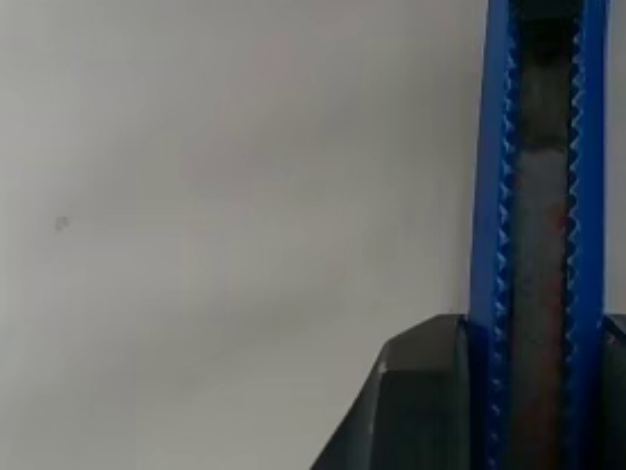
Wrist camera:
the spot at pixel (550,324) depth (from camera) (meters): 0.092
3D distance between the spot at pixel (525,82) and the spot at pixel (376,163) (meters): 0.028
dist the spot at pixel (396,96) to the spot at pixel (498,23) (meters): 0.024
3D distance between the spot at pixel (412,274) and the spot at pixel (566,129) (meters): 0.029
nearer item, the spot at pixel (396,96) vs the spot at pixel (498,23): spot at pixel (498,23)
the spot at pixel (566,129) distance to camera (meters): 0.099
camera range to the spot at pixel (412,274) (meters): 0.117
